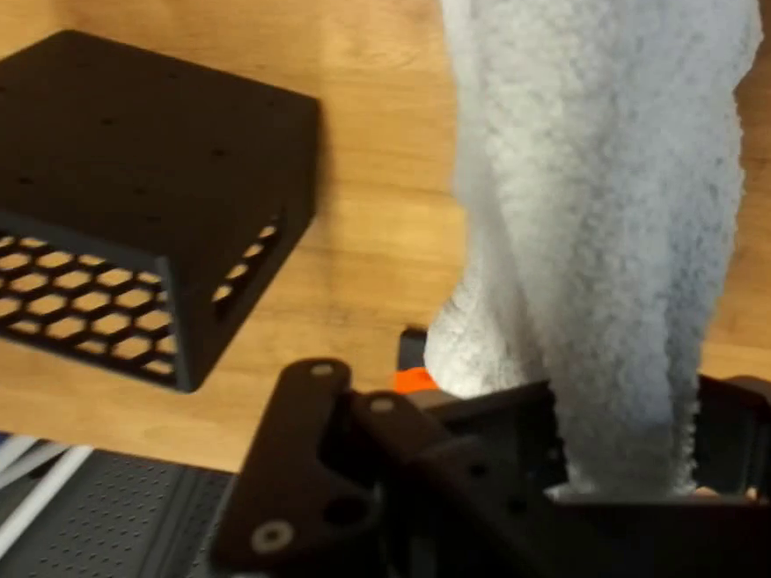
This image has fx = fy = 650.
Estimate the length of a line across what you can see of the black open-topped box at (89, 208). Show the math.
Physical size: about 15.0 cm
Endpoints: (48, 349), (137, 49)
Apparent size = sqrt((137 - 48)^2 + (349 - 49)^2) = 313 px
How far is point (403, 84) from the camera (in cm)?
30.8
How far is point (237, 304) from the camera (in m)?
0.297
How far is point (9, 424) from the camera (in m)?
0.614
